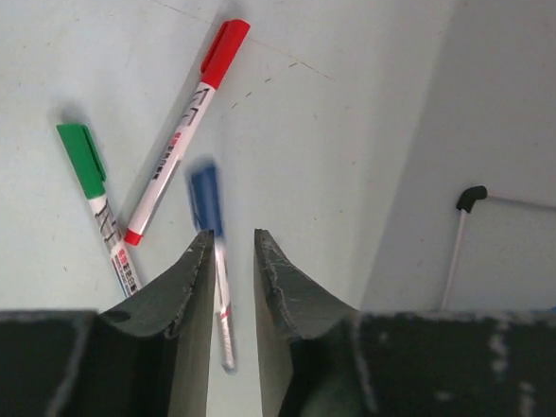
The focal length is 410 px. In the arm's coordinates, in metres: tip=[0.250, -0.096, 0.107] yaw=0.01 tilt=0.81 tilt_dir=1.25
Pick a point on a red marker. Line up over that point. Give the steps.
Red marker: pixel (185, 133)
Going straight down, the gripper lands at: (183, 203)
Offset right in the picture ~ 0.000 m
Offset up in the picture ~ 0.041 m
Picture right, in the arm's axes = (cos(yaw), sin(yaw)) = (cos(0.01), sin(0.01)) = (1.000, 0.010)
Picture up, in the arm's axes = (-sin(yaw), cos(yaw)) = (-0.010, 1.000)
Move = offset right * picture right + offset up * picture up = 0.000 * (1.000, 0.010) + 0.041 * (-0.010, 1.000) = (0.000, 0.041) m
Goal = tip + move = (0.250, -0.096) + (0.000, 0.041) = (0.250, -0.055) m
Distance to move = sqrt(0.000**2 + 0.041**2) = 0.041 m
Lined up to begin with (within 0.02 m)? 0.041 >= 0.02, so no
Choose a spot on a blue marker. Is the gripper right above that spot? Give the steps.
Blue marker: pixel (206, 195)
Going straight down, the gripper lands at: (183, 203)
Offset right in the picture ~ 0.014 m
Offset up in the picture ~ 0.004 m
Picture right, in the arm's axes = (cos(yaw), sin(yaw)) = (cos(0.01), sin(0.01)) = (1.000, 0.010)
Picture up, in the arm's axes = (-sin(yaw), cos(yaw)) = (-0.010, 1.000)
Move = offset right * picture right + offset up * picture up = 0.014 * (1.000, 0.010) + 0.004 * (-0.010, 1.000) = (0.014, 0.004) m
Goal = tip + move = (0.250, -0.096) + (0.014, 0.004) = (0.264, -0.092) m
Distance to move = sqrt(0.014**2 + 0.004**2) = 0.015 m
Lined up (within 0.02 m)? 0.015 < 0.02, so yes
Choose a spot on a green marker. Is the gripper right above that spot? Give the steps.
Green marker: pixel (85, 162)
Going straight down, the gripper lands at: (183, 203)
Offset right in the picture ~ -0.054 m
Offset up in the picture ~ 0.027 m
Picture right, in the arm's axes = (cos(yaw), sin(yaw)) = (cos(0.01), sin(0.01)) = (1.000, 0.010)
Picture up, in the arm's axes = (-sin(yaw), cos(yaw)) = (-0.010, 1.000)
Move = offset right * picture right + offset up * picture up = -0.054 * (1.000, 0.010) + 0.027 * (-0.010, 1.000) = (-0.054, 0.026) m
Goal = tip + move = (0.250, -0.096) + (-0.054, 0.026) = (0.196, -0.070) m
Distance to move = sqrt((-0.054)**2 + 0.026**2) = 0.060 m
Lined up (within 0.02 m)? 0.060 >= 0.02, so no
